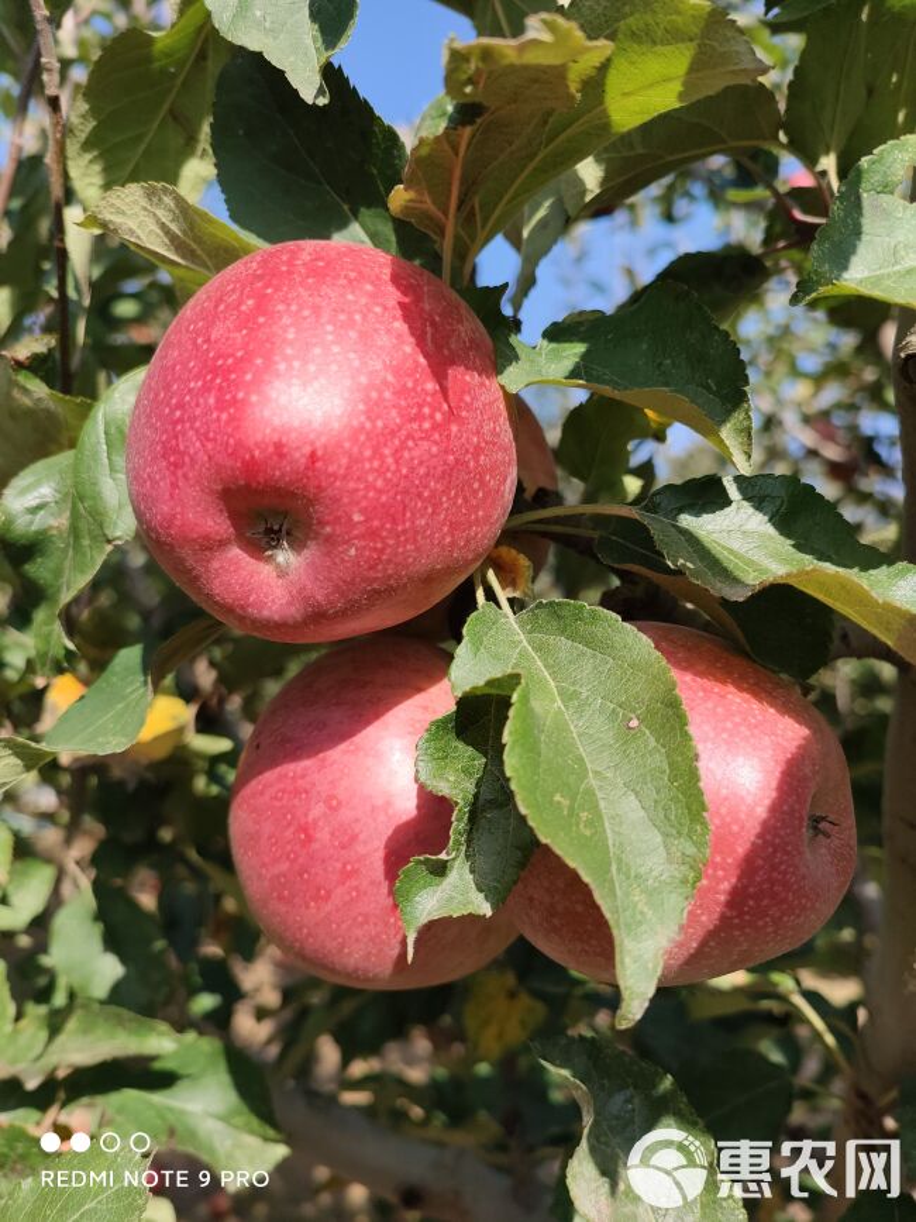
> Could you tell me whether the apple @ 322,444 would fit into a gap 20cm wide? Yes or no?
Yes
